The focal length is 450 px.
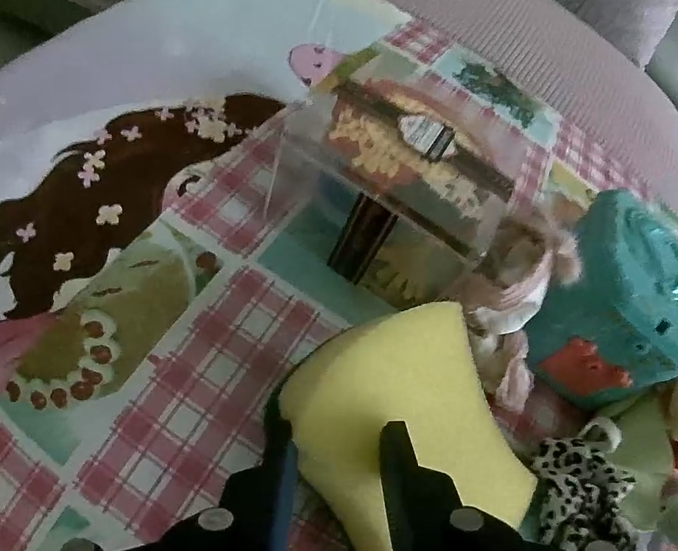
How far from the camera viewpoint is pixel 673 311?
0.518ft

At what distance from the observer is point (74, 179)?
195mm

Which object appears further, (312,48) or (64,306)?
(312,48)

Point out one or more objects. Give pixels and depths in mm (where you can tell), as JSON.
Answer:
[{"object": "leopard scrunchie", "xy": [587, 476], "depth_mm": 167}, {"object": "yellow sponge", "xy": [395, 403], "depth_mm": 138}, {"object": "clear box", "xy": [395, 182]}]

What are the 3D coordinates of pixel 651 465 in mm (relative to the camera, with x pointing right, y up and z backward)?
(163, -93, -177)

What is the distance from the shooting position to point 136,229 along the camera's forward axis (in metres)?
0.20

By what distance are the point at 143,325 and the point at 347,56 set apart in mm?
251

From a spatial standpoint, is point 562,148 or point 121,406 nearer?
point 121,406

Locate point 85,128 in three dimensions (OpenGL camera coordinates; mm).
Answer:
(-134, 82, -206)

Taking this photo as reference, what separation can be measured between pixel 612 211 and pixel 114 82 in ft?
0.92

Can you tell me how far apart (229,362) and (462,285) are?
102 millimetres

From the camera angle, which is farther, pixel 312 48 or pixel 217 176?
pixel 312 48

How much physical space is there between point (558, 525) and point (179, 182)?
0.24 metres

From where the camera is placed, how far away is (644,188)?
1.254 feet

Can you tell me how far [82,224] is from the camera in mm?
188

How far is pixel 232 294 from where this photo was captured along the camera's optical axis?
7.72 inches

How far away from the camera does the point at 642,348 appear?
0.532ft

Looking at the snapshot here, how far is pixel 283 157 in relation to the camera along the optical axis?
0.18 metres
